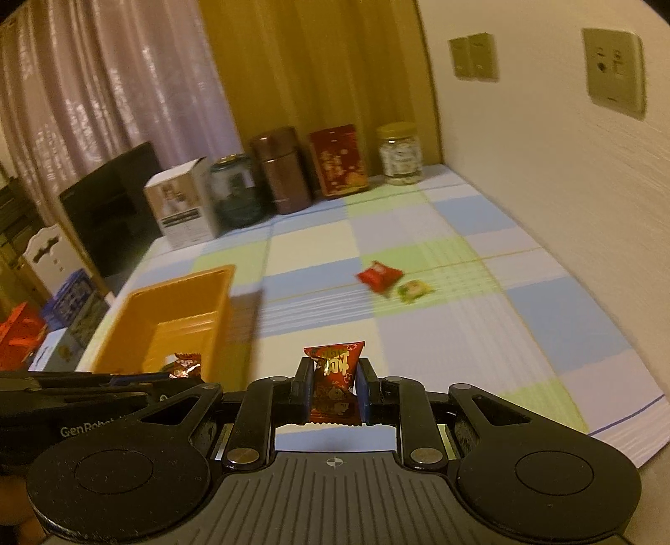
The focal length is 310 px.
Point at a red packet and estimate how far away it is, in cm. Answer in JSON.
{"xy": [335, 377], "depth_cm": 13.3}
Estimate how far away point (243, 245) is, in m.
0.652
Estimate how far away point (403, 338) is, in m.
0.358
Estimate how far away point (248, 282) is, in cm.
53.3
